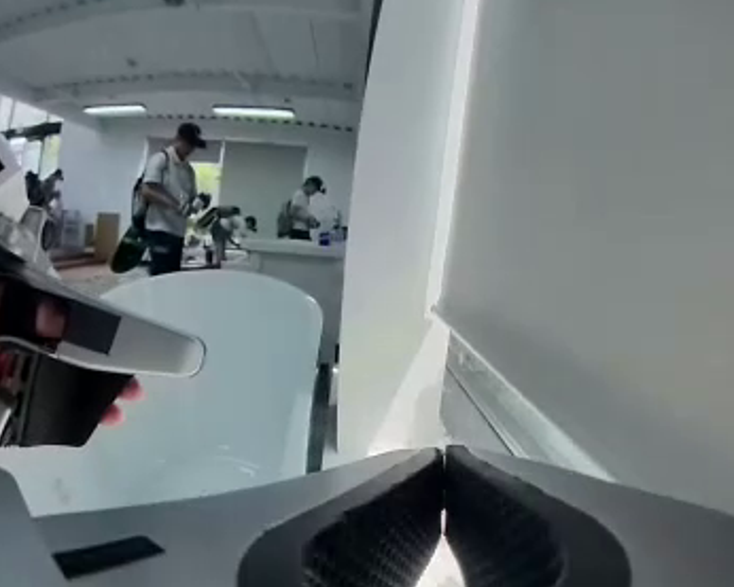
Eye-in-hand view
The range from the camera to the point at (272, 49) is 123.7 inches.
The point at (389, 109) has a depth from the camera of 21.1 inches.
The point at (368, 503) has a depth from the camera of 2.9 inches.
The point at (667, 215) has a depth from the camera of 5.1 inches.
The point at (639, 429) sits 5.4 inches from the camera.
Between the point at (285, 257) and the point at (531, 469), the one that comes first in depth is the point at (531, 469).
